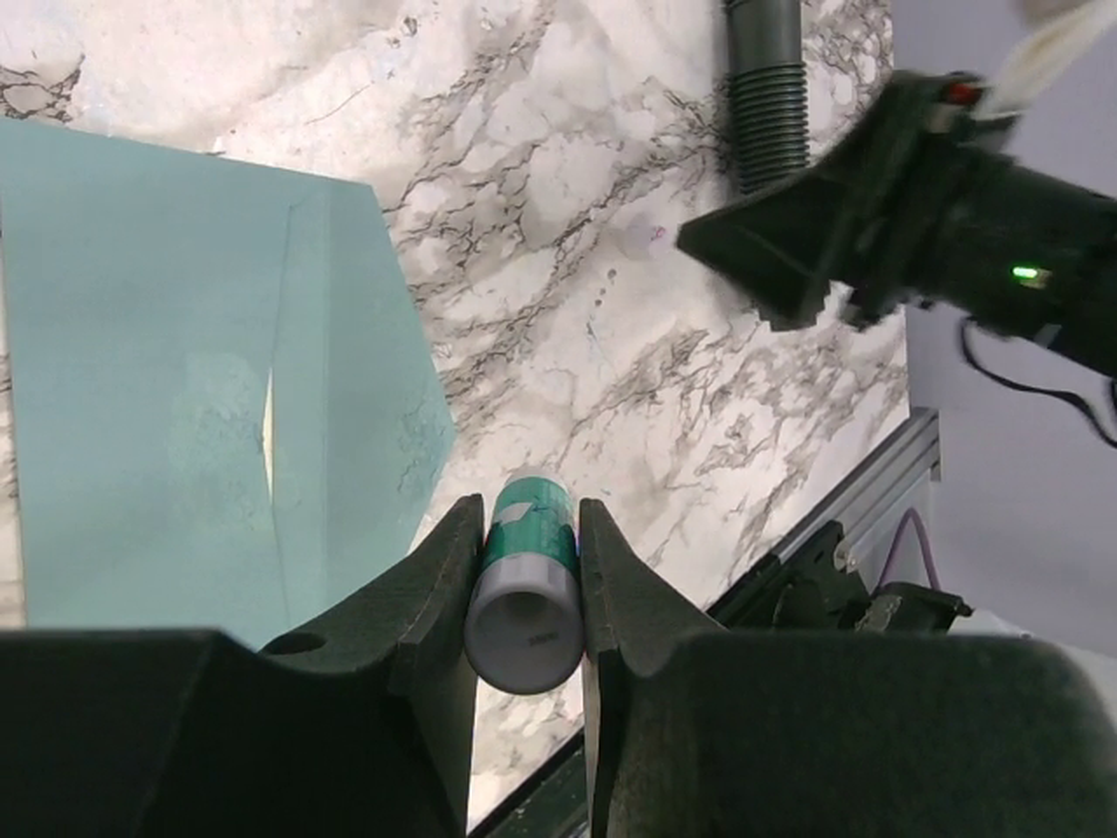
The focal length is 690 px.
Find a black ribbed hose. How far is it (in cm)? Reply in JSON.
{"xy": [765, 27], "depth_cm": 41.3}
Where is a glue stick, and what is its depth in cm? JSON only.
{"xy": [526, 641], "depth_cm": 11.1}
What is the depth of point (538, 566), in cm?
11.4
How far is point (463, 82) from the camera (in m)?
0.325
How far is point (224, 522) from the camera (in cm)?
28.6
